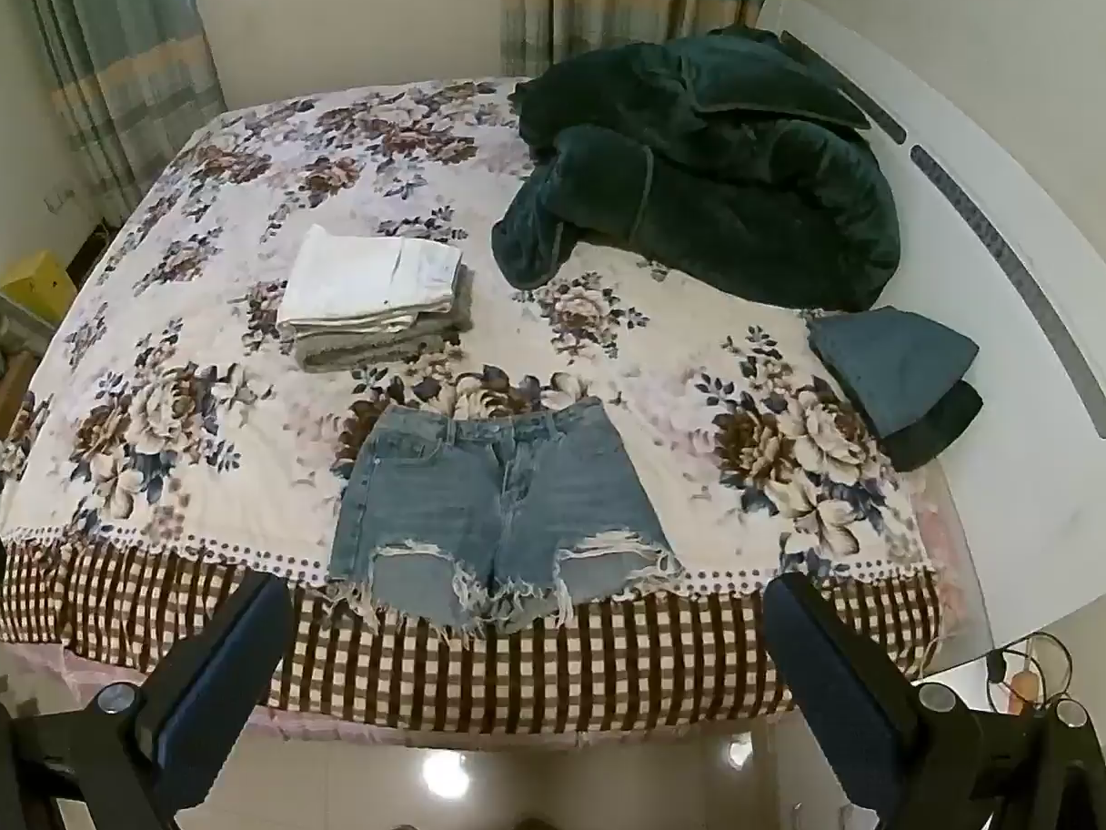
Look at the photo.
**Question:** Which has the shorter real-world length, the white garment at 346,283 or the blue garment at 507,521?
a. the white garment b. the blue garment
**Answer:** a. the white garment

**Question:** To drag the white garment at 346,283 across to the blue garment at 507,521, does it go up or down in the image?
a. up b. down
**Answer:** b. down

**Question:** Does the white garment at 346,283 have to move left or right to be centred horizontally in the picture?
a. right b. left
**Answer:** a. right

